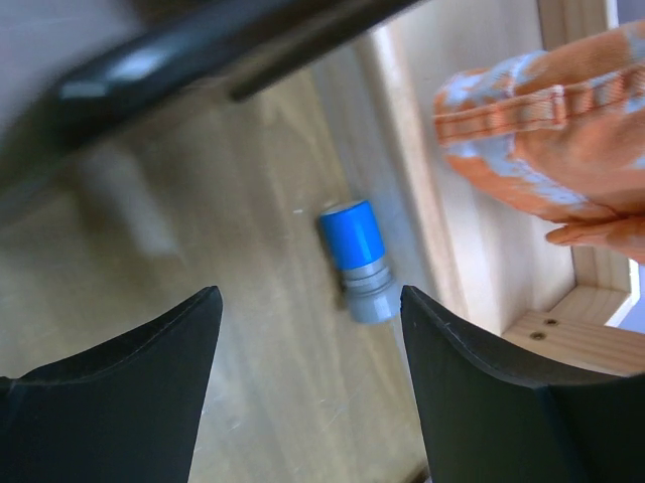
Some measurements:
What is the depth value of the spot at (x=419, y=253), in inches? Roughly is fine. Around 8 in
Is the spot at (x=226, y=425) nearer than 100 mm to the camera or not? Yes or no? No
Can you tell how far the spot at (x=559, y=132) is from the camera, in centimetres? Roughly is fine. Around 14 cm
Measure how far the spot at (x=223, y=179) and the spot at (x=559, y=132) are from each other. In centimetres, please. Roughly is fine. Around 14 cm
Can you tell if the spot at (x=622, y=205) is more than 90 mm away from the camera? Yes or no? Yes
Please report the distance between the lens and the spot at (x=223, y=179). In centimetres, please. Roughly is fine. Around 19 cm
